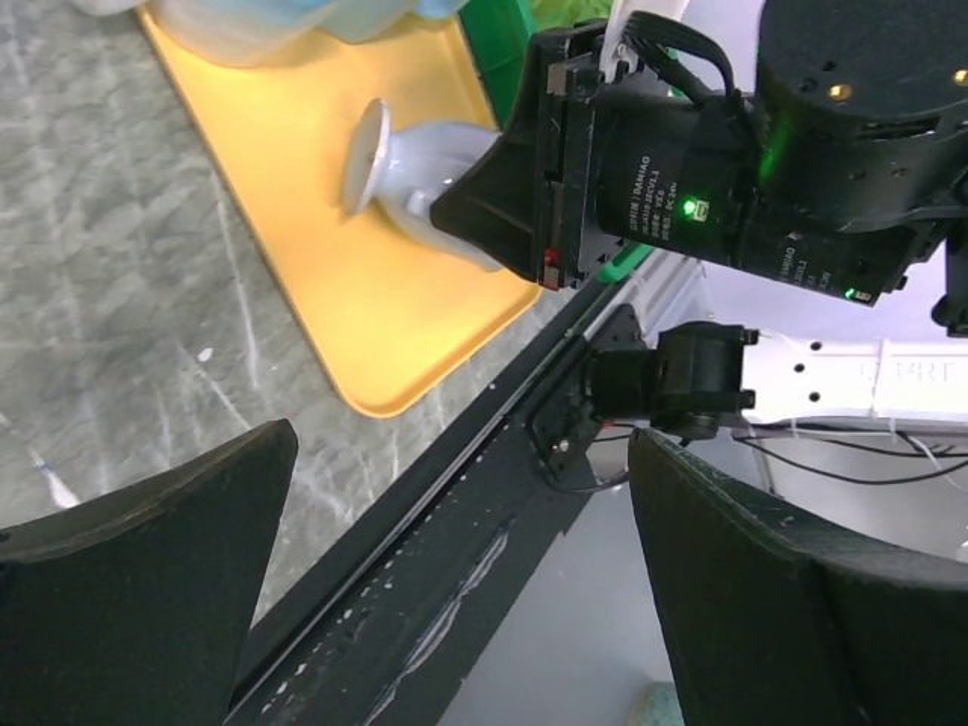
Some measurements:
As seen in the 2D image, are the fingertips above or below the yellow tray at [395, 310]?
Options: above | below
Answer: below
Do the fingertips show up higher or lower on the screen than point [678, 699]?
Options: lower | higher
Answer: higher
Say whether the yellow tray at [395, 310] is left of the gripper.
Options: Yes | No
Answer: Yes
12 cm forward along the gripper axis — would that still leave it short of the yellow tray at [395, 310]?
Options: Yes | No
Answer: Yes
